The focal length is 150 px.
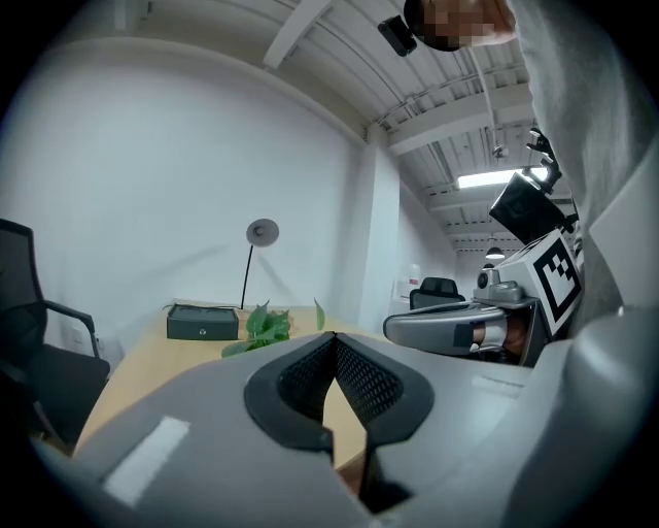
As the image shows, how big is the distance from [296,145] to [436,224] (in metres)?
3.76

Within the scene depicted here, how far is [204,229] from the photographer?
75.1 cm

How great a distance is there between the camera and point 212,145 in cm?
71.2

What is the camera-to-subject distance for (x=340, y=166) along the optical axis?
55.17 inches

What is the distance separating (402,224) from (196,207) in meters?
2.43

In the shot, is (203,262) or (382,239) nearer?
(203,262)

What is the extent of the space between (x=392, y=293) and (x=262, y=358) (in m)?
1.91

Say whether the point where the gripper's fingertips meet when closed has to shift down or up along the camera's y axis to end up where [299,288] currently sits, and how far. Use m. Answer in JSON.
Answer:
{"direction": "down", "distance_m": 0.154}

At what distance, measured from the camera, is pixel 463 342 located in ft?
0.29

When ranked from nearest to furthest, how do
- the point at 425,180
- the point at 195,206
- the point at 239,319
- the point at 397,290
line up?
the point at 239,319
the point at 195,206
the point at 397,290
the point at 425,180

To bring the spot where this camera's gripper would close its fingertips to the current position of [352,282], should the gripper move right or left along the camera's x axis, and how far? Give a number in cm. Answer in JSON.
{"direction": "right", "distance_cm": 18.4}

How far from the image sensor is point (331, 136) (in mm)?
1313

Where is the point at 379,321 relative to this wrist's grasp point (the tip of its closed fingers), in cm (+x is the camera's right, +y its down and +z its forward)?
(47.7, 55.5, 136.8)

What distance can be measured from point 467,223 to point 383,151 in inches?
157.18

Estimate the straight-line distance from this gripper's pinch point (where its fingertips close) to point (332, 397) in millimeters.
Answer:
318

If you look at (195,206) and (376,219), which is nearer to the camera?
(195,206)

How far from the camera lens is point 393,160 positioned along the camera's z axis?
1655 millimetres

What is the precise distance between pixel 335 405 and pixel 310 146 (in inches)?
63.44

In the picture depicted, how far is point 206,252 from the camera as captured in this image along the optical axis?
0.76 metres

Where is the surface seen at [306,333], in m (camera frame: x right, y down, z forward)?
(-0.113, 0.327, 0.658)

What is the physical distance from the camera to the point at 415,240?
258.2 cm

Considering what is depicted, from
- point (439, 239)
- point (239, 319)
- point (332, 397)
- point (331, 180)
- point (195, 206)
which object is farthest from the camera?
point (439, 239)

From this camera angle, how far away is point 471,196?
2.29 m

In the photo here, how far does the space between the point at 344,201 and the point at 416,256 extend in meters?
1.90

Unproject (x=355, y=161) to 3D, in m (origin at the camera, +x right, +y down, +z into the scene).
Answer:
(0.269, -1.108, 1.543)

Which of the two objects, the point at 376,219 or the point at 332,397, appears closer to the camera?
the point at 332,397

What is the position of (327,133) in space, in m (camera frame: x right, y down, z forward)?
(-0.035, -1.264, 1.285)
